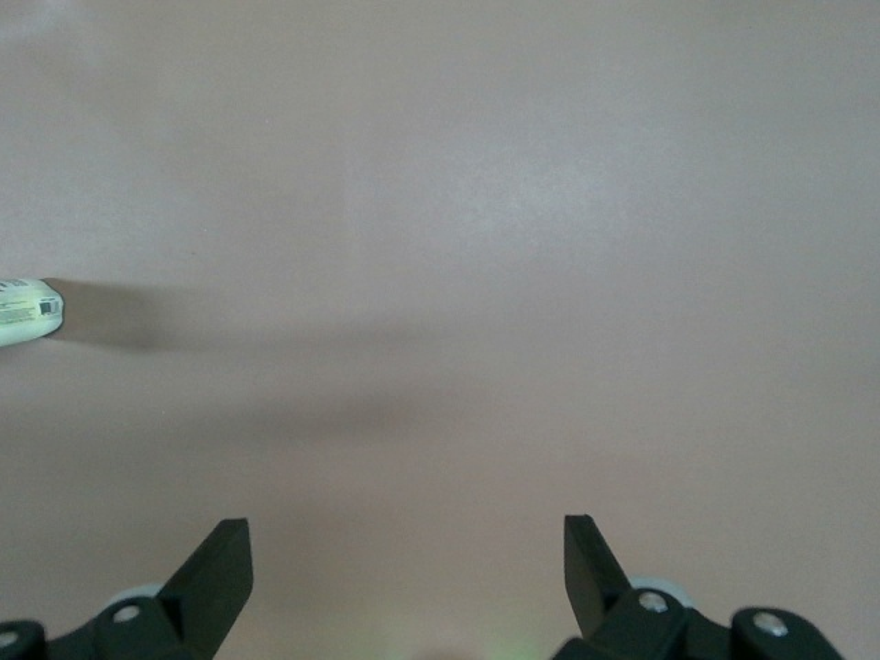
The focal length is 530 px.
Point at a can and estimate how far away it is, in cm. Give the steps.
Pixel: (28, 310)
Edges: (32, 279), (32, 338)
Span in the image = 338 - 279 = 59 px
Physical span ≈ 7.0 cm
Depth = focal length × physical span / span in the image = 530 × 7.0 / 59 = 62.9 cm
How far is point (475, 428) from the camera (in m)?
0.669
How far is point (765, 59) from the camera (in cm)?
59.5
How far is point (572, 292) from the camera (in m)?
0.640
